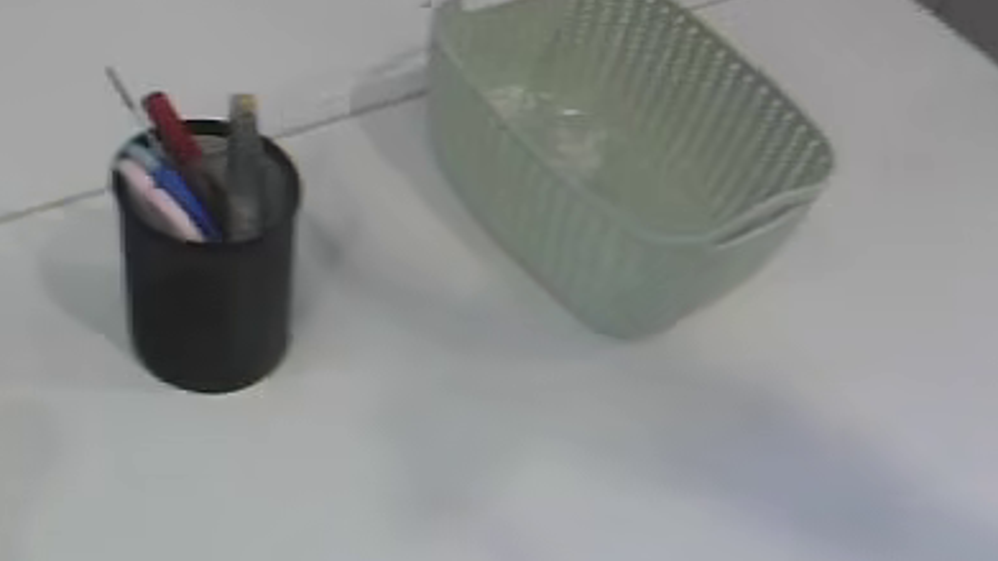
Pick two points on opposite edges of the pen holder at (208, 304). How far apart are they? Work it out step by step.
True size ≈ 7.6 cm
Edge pixels: (126, 279), (291, 259)
Apparent size = √((291 - 126)² + (279 - 259)²) = 166 px
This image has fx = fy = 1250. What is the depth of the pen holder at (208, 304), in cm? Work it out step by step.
Depth = focal length · true size / apparent size = 1250 · 7.6 / 166 = 57.2 cm
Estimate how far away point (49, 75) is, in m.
0.74
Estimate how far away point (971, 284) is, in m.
0.76
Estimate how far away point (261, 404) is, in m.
0.62
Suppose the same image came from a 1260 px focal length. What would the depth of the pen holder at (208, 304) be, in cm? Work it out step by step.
Depth = focal length · true size / apparent size = 1260 · 7.6 / 166 = 57.7 cm
